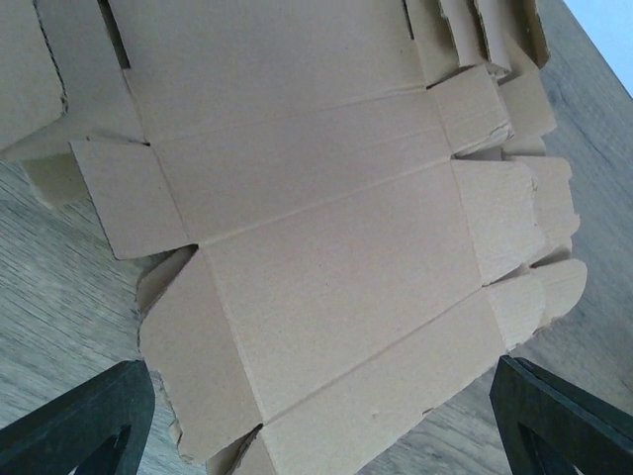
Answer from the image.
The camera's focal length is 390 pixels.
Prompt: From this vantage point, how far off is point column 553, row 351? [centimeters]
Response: 31.4 cm.

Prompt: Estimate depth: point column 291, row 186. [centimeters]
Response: 19.5 cm.

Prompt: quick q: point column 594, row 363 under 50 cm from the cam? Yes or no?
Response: Yes.

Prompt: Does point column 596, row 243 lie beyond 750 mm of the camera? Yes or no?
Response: No.

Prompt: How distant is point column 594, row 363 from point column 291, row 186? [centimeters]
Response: 32.3 cm.

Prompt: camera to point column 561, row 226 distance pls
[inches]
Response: 11.6 in.

